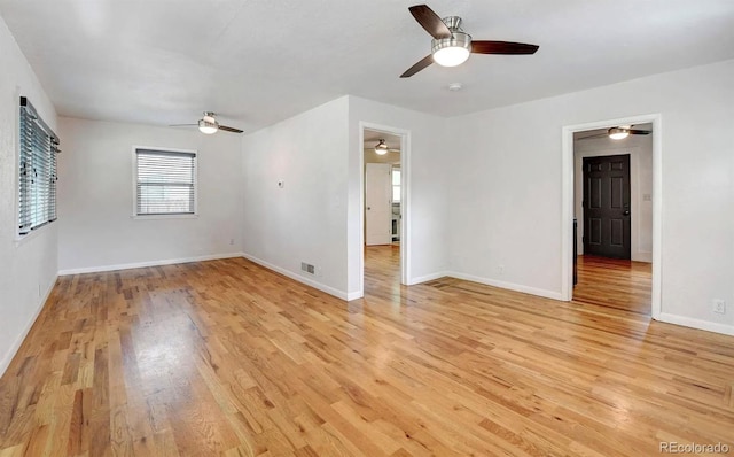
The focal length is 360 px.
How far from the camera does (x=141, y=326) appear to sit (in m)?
3.44

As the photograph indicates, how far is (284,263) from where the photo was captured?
18.8 feet

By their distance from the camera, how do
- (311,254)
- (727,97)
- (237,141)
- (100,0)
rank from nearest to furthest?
(100,0) → (727,97) → (311,254) → (237,141)

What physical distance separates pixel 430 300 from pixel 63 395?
3.40 meters

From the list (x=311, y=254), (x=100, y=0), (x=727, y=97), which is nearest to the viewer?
(x=100, y=0)

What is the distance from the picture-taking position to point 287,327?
3.40 meters

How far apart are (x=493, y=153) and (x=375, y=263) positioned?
3023 mm

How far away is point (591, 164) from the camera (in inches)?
290

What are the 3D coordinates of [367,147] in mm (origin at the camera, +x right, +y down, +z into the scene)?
(15, -2072, 9133)

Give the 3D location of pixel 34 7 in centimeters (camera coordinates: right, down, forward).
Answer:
(-221, -147, 237)

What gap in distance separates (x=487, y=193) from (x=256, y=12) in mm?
3768

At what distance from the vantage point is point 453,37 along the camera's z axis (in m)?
2.28

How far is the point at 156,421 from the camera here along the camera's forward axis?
1966 mm

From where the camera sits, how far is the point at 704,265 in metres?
3.33

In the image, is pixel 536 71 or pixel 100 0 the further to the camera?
pixel 536 71

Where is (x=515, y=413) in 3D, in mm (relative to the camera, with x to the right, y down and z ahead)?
(850, 1060, 2039)

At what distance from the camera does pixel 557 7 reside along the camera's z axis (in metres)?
2.29

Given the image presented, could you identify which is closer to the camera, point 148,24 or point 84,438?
point 84,438

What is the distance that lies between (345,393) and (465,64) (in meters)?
2.92

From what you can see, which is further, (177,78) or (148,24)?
(177,78)

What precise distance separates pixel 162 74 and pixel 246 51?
1.19 metres

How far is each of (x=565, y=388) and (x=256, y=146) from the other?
19.9ft

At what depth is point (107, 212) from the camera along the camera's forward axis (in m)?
6.00
